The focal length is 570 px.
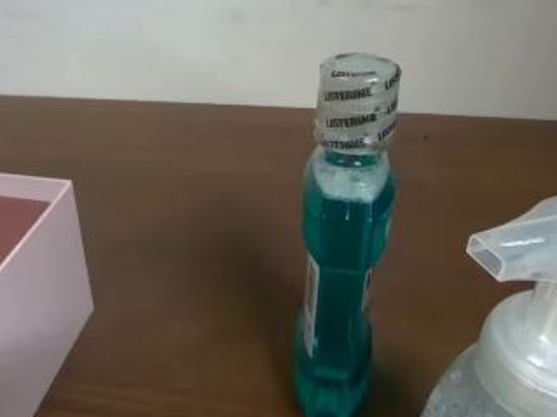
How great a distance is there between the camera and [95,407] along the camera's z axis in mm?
291

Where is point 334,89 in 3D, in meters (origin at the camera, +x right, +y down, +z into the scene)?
(0.020, -0.043, 0.206)

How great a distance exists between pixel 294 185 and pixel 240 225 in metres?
0.073

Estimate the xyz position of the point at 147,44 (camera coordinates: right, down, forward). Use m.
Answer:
(-0.140, -0.175, 0.586)

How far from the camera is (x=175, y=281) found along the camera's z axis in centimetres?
37.5

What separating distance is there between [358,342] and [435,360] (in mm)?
90

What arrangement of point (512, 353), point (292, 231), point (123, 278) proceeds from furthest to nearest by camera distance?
point (292, 231) > point (123, 278) > point (512, 353)

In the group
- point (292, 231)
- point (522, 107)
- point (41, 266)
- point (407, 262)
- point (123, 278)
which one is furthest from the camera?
point (522, 107)

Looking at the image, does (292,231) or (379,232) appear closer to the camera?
(379,232)

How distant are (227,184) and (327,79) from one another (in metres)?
0.280

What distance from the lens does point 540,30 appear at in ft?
1.825

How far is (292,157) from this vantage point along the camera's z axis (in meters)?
0.525

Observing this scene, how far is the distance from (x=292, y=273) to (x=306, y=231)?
15.4 cm

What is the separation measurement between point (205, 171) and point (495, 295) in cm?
25.3

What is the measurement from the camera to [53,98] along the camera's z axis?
624 mm

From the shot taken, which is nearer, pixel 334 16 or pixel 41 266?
pixel 41 266

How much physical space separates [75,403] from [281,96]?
404 mm

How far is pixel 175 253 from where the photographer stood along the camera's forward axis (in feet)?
1.314

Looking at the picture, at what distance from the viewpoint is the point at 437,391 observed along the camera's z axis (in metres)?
0.188

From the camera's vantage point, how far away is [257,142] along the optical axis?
551 millimetres

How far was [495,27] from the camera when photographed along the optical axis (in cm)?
55.6

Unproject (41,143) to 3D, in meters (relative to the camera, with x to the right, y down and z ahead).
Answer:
(-0.230, -0.062, 0.532)
